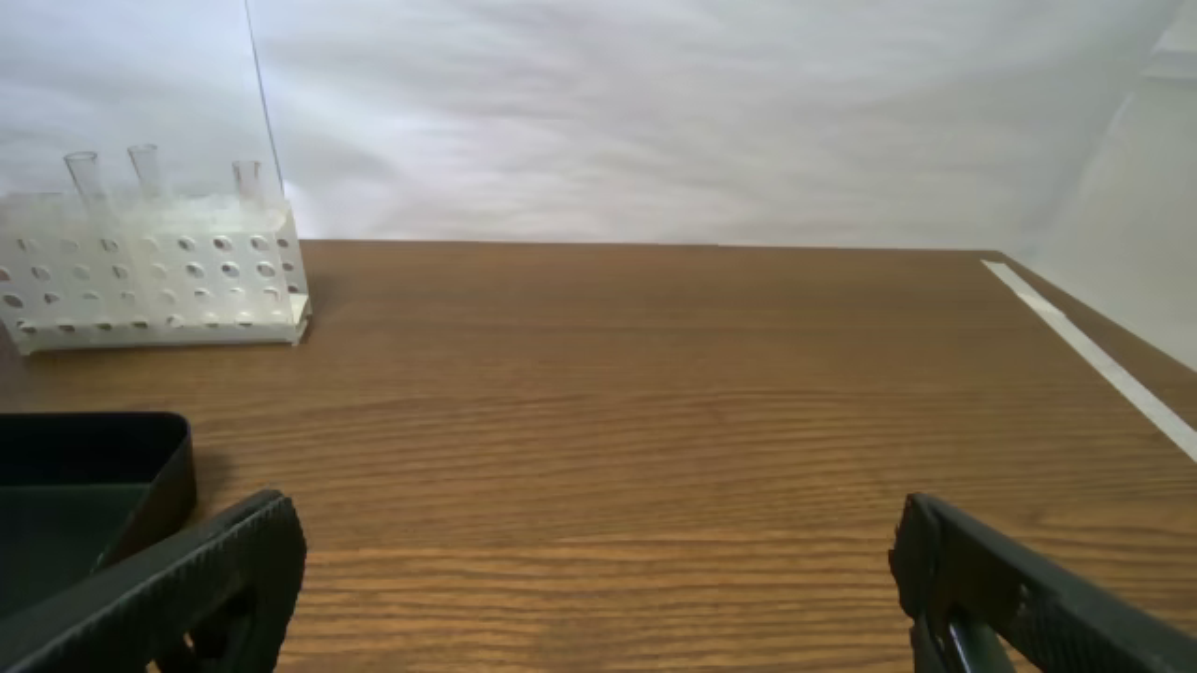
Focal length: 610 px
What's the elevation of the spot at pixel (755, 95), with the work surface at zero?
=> It's 15.5 centimetres up.
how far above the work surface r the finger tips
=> I'd estimate 17.5 centimetres.
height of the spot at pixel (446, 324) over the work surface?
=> It's 0.0 centimetres up.
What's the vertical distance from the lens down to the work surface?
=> The camera is at 25.2 centimetres.
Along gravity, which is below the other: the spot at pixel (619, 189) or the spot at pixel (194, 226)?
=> The spot at pixel (619, 189) is lower.
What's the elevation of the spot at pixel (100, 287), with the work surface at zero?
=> It's 4.5 centimetres up.
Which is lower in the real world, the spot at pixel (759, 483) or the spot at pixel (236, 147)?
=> It's the spot at pixel (759, 483).
